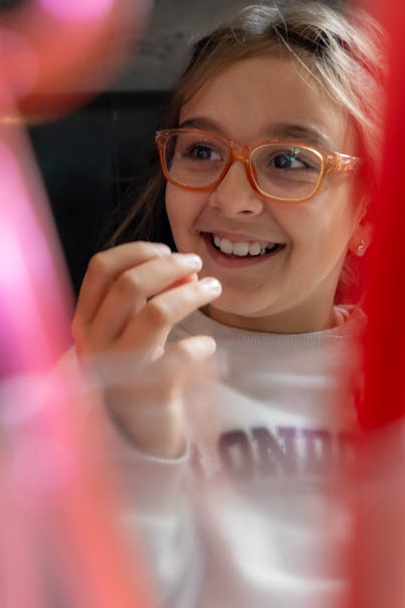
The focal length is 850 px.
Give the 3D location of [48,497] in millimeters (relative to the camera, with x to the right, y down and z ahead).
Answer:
(-110, 137, 609)

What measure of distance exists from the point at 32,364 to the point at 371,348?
386mm

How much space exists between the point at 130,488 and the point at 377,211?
9.3 inches

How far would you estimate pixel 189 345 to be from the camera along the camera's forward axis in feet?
1.70

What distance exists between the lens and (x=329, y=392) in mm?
703

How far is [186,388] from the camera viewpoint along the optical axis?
686 mm

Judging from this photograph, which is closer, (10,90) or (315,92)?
(315,92)

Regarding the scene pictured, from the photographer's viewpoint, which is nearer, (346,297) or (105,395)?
(105,395)

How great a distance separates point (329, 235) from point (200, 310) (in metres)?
0.15

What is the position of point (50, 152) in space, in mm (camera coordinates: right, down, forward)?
(-151, -150, 846)

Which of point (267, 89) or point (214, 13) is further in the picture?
point (214, 13)

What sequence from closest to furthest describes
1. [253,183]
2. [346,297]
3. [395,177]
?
[395,177], [253,183], [346,297]

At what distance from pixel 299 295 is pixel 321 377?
2.8 inches

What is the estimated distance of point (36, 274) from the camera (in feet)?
2.70

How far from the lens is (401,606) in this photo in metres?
0.50

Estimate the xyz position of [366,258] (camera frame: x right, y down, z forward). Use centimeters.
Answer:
(15, -4, 76)

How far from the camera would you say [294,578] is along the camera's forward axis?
0.62 m

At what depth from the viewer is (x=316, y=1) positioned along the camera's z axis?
796 mm

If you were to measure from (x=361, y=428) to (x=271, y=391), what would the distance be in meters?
0.20

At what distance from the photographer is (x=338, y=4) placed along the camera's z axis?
0.80 metres

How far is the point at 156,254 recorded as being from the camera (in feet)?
1.72

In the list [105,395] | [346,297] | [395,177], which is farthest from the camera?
[346,297]

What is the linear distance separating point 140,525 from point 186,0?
0.52 meters
